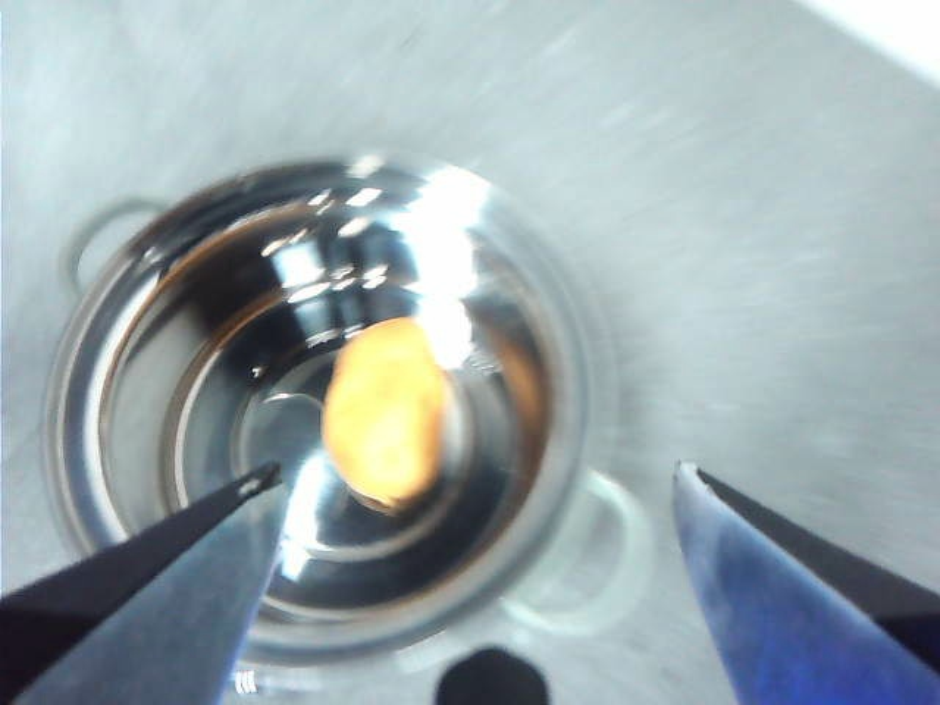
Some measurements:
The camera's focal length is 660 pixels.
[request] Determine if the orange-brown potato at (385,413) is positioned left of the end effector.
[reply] Yes
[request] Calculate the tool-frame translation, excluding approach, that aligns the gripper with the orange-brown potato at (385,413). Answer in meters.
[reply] 0.045 metres to the left, then 0.069 metres down
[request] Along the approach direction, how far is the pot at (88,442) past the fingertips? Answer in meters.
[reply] About 0.134 metres
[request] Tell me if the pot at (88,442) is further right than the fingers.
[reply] No
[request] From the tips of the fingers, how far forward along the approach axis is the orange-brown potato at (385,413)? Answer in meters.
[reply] About 0.166 metres
